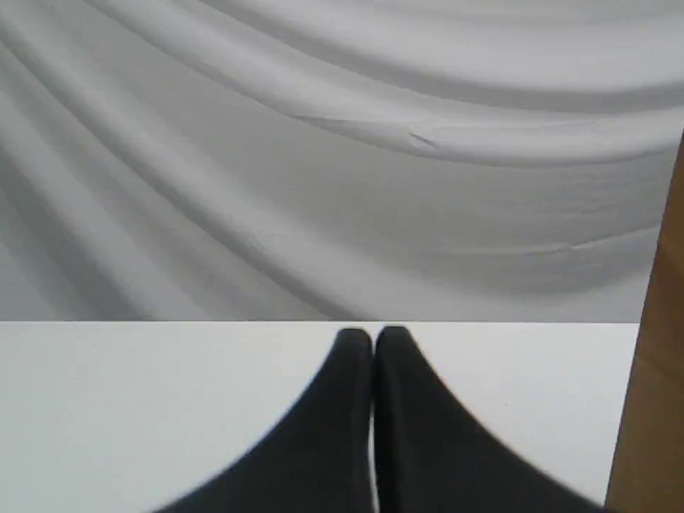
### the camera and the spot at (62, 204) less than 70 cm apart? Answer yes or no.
No.

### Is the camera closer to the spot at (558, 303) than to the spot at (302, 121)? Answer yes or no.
No.

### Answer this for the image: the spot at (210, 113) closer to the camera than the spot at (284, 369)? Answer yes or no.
No.

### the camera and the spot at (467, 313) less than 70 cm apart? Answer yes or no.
No.

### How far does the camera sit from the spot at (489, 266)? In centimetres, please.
128.7

